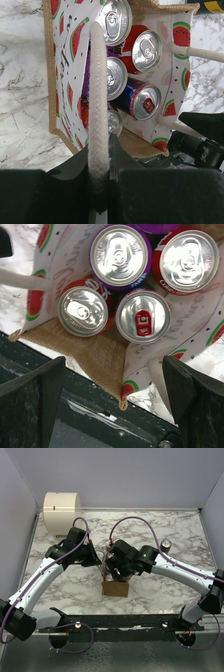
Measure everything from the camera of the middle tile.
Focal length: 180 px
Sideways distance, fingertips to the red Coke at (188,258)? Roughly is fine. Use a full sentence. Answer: Lining my fingers up with the red Coke at (188,258) takes a sideways move of 7 centimeters to the right.
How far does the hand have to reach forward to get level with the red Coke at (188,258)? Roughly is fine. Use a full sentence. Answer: The approach-axis offset between the TCP and the red Coke at (188,258) is 8 centimeters.
